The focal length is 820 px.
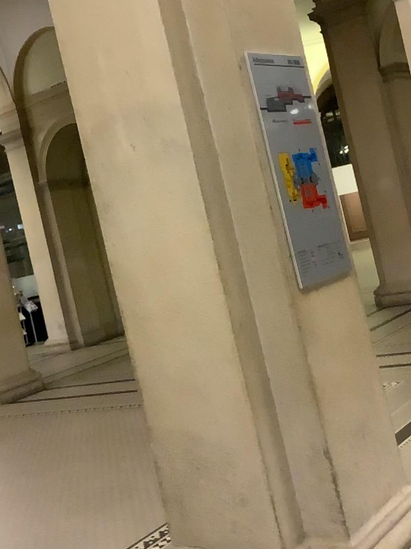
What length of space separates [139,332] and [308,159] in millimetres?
949

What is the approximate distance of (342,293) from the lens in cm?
318

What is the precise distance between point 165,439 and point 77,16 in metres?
1.69

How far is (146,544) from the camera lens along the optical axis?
4.15 metres

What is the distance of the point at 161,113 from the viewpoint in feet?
9.80

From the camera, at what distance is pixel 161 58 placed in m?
2.96

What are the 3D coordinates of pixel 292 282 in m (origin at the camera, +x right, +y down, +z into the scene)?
(0.32, 0.03, 3.05)

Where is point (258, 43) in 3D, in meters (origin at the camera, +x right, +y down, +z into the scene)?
(0.20, -0.89, 3.11)

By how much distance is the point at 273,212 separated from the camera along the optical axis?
9.90ft

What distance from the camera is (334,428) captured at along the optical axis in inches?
120

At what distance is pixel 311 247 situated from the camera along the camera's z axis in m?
3.15

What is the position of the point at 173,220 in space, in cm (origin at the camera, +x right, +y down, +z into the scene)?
(-12, -20, 303)

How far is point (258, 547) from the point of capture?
3078mm

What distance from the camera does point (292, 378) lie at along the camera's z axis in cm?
301
